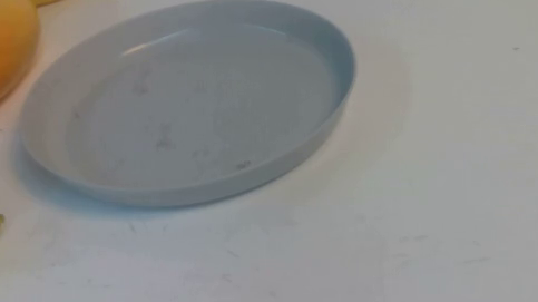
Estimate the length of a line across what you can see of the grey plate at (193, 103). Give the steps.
Real size: about 18.2 cm
Opposite edges: (25, 145), (353, 63)
Size in the image = sqrt((353 - 25)^2 + (145 - 63)^2) = 338 px
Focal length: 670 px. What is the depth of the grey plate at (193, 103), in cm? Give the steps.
Distance from the camera = focal length * real size / size in the image = 670 * 18.2 / 338 = 36.1 cm
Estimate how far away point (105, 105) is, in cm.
39.8
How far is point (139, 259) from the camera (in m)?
0.309
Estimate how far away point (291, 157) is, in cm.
33.6
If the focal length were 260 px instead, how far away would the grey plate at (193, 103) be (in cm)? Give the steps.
Distance from the camera = focal length * real size / size in the image = 260 * 18.2 / 338 = 14.0 cm
